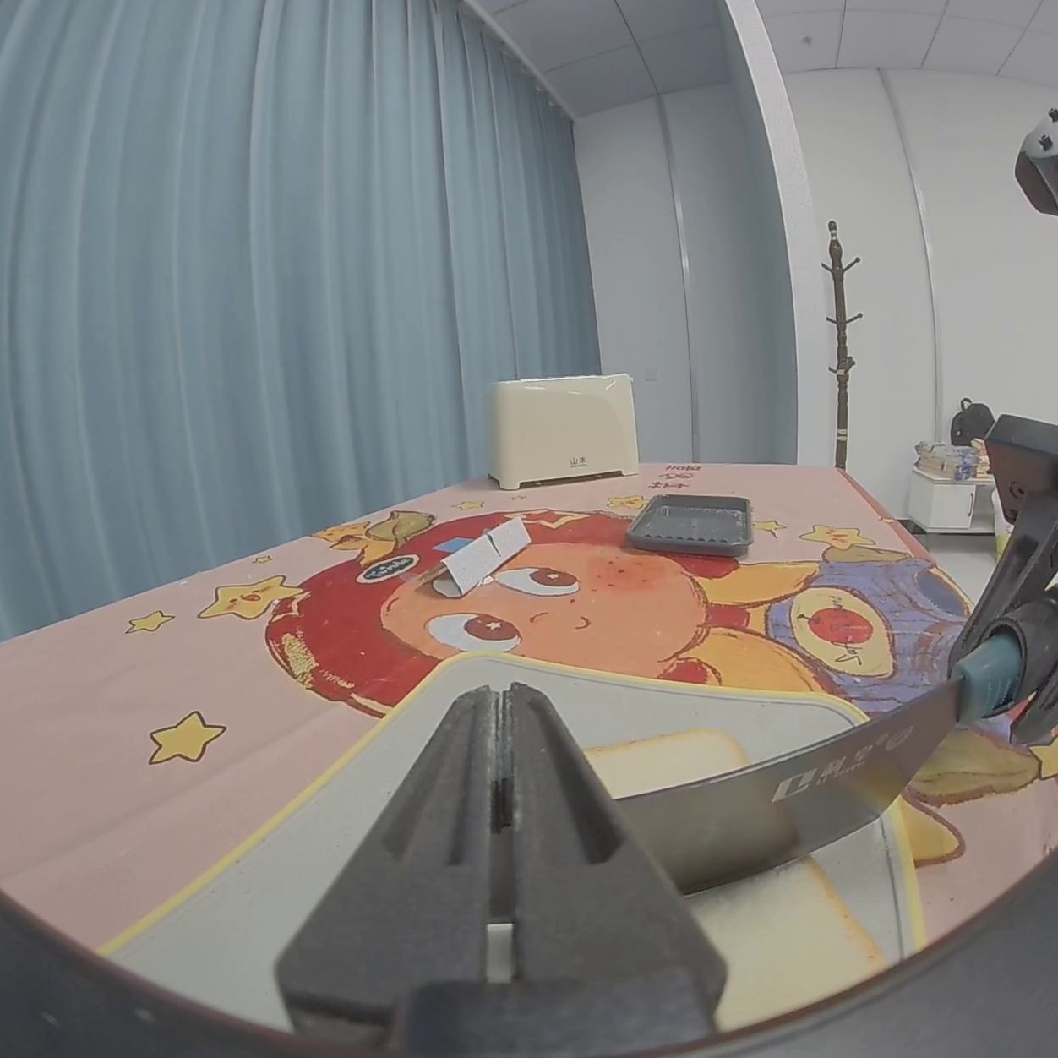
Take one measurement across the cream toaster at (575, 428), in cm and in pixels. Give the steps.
Real span ≈ 23.0 cm
Opposite edges: (490, 436), (634, 424)
Span in pixels = √((634 - 490)² + (436 - 424)²) = 144 px
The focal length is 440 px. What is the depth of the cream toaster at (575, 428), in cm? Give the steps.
Depth = focal length × real span / span in pixels = 440 × 23.0 / 144 = 70.3 cm
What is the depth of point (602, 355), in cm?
285.9
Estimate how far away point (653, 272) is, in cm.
257.2
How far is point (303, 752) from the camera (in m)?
0.16
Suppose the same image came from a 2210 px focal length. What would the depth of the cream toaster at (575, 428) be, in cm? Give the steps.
Depth = focal length × real span / span in pixels = 2210 × 23.0 / 144 = 353.0 cm
